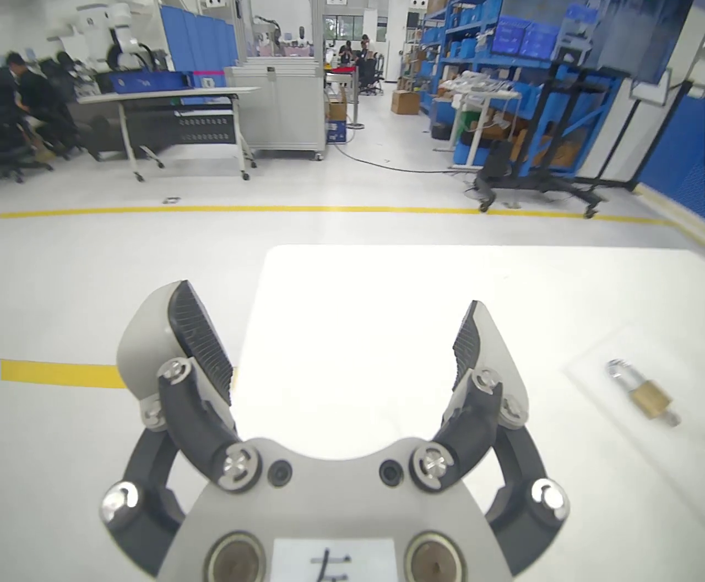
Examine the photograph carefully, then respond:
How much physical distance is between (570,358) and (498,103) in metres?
3.404

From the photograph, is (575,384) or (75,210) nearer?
(575,384)

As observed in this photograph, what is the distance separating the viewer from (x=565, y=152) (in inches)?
95.39

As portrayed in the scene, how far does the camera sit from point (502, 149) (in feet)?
6.711

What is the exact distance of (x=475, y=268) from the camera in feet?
1.509

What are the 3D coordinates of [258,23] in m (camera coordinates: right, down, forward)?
(-0.817, -2.559, 2.346)

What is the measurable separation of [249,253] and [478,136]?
102.72 inches

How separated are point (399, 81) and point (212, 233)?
7060 millimetres

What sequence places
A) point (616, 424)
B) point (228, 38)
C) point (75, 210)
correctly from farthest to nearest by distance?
1. point (228, 38)
2. point (75, 210)
3. point (616, 424)

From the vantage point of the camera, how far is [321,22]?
7.525 ft

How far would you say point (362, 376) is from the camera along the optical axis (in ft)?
1.022

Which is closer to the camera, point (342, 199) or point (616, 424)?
point (616, 424)

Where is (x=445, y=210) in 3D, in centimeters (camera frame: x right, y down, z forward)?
(87.7, -69.9, 224.6)

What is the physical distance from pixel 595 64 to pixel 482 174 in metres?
0.986

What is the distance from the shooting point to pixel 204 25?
4.960 meters

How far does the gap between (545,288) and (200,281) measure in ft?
5.299

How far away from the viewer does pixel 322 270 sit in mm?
439

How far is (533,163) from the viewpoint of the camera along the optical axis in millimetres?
2504

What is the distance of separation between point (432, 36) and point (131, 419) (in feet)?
23.811

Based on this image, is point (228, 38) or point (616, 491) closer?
point (616, 491)

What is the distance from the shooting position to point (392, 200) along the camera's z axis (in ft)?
7.712

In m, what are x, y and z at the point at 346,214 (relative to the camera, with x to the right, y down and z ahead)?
(0.025, -0.635, 2.157)

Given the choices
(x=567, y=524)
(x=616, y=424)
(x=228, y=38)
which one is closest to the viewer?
(x=567, y=524)
